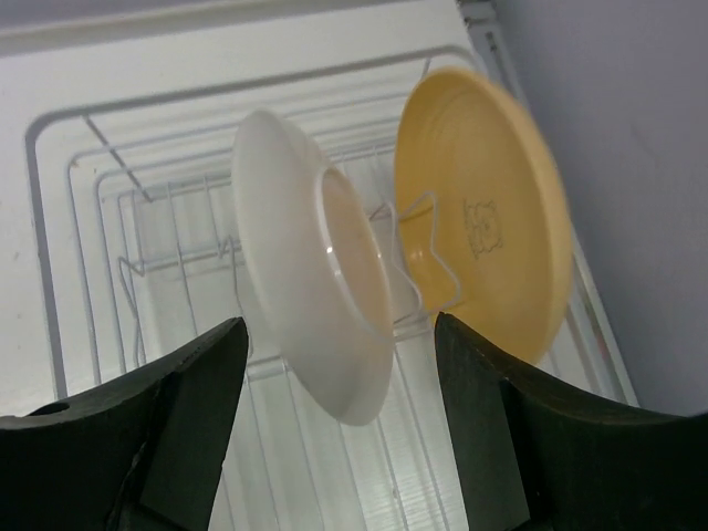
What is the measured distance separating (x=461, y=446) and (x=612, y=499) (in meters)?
0.065

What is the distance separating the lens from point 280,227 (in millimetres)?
187

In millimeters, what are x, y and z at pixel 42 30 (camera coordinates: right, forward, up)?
(-297, 410, 226)

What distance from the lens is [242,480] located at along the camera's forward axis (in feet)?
1.107

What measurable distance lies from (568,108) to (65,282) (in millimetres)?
477

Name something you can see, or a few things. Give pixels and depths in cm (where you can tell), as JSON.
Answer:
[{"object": "white plate", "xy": [299, 254]}, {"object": "yellow plate", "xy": [487, 210], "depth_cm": 27.9}]

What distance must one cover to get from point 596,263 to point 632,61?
0.180m

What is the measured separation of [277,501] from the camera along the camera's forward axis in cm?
33.7

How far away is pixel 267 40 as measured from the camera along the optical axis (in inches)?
17.01

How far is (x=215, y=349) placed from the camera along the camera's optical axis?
0.116 meters

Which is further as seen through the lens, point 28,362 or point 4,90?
point 4,90

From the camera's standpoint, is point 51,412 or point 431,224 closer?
point 51,412

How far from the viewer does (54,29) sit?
16.19 inches

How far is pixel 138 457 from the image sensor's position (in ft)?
0.252

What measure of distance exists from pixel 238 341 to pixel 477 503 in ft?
0.269

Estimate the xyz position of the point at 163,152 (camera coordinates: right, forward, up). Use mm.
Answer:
(-174, 392, 105)

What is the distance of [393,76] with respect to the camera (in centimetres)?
43.7

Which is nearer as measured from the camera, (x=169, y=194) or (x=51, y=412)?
(x=51, y=412)
